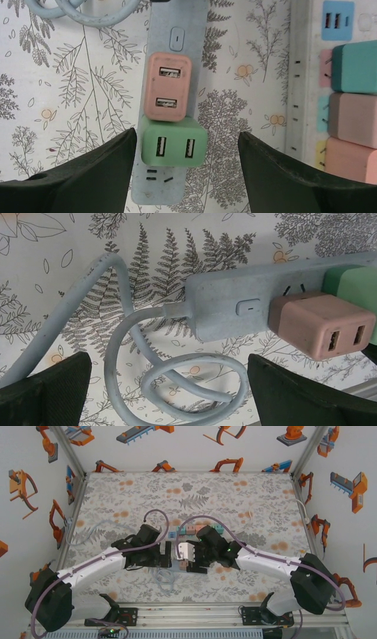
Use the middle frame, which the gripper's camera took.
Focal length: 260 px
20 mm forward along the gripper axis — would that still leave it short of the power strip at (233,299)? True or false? True
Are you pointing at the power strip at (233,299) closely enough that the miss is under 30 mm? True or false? False
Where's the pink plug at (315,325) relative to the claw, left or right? Going by the photo, right.
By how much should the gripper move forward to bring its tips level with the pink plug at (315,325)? About 0.4 in.
